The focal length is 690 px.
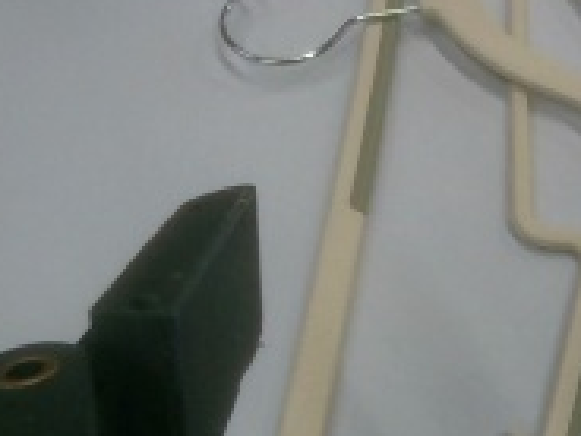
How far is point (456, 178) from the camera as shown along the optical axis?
0.224 m

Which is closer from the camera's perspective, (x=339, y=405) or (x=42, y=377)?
(x=42, y=377)

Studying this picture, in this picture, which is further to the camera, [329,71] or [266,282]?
[329,71]

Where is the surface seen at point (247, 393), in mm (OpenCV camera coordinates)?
(-10, 47, 190)

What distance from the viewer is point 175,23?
278mm

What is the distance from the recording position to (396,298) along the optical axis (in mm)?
201

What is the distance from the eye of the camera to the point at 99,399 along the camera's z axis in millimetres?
75

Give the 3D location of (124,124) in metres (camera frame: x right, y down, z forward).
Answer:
(-0.056, -0.033, 0.250)

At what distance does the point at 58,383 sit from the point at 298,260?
145mm

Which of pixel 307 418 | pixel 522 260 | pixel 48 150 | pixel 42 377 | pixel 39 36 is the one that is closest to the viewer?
pixel 42 377

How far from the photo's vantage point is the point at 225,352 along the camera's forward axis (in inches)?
3.48

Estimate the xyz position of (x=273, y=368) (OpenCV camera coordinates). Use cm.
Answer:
(-0.4, 4.1, 19.4)

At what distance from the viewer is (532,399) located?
18.0 centimetres

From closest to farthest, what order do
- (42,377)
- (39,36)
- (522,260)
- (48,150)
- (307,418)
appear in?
1. (42,377)
2. (307,418)
3. (522,260)
4. (48,150)
5. (39,36)

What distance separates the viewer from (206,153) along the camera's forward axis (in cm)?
23.9

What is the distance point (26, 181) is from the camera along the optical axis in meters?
0.239

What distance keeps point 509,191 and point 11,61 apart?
0.190 m

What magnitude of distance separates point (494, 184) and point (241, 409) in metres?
0.106

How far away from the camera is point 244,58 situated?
0.264m

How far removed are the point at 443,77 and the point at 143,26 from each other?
12.0 centimetres

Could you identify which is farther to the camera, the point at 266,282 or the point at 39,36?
the point at 39,36

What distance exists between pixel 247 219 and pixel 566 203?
0.149m

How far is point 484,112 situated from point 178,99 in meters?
0.111
